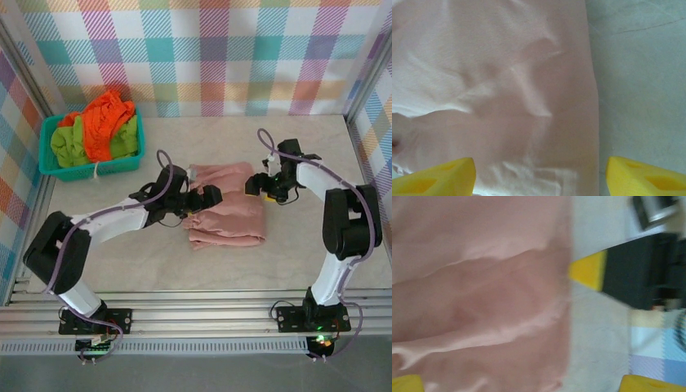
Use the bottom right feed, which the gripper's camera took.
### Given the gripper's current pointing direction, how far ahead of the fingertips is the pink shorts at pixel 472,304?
10.2 centimetres

